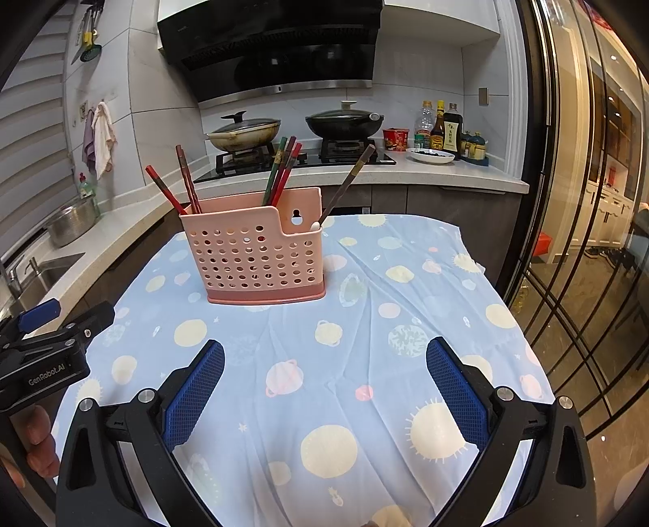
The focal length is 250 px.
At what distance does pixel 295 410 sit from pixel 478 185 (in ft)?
2.841

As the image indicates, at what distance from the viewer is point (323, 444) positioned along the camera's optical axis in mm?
193

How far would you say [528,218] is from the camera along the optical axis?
77.9cm

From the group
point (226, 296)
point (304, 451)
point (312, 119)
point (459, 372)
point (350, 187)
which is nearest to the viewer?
point (459, 372)

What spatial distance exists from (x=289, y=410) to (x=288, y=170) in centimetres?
28.3

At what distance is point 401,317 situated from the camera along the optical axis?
12.55 inches

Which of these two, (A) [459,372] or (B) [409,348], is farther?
(B) [409,348]

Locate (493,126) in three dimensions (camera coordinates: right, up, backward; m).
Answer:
(0.756, 0.660, -0.803)

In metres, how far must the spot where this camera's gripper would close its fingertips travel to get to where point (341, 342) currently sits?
0.171

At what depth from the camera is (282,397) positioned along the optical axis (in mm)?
235

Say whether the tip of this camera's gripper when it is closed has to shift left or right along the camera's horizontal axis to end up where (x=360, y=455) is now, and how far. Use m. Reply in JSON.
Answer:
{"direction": "right", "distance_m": 0.030}

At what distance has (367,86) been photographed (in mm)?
958

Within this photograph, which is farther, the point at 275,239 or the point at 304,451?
the point at 275,239

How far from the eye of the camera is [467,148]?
0.913 m

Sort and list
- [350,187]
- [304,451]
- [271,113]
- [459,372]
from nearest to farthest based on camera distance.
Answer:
[459,372], [304,451], [350,187], [271,113]

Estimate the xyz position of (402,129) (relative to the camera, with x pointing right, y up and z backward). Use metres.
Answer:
(0.368, 0.698, -1.040)

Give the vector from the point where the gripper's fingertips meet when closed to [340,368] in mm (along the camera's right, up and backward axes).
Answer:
(15, -68, -134)

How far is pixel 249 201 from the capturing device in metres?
0.332

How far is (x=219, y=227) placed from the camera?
285 mm

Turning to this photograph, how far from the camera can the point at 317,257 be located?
328 millimetres

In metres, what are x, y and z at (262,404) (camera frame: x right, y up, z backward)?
(-0.065, -0.135, -0.228)

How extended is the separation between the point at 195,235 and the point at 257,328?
147 millimetres

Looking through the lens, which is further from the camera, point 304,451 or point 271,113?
point 271,113

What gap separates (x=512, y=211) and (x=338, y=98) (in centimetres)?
95.6

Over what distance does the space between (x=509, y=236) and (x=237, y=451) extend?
1.129 metres

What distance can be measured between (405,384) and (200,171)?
3.921 feet

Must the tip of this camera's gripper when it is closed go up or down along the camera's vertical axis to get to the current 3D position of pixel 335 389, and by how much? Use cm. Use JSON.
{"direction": "down", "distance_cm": 8.5}
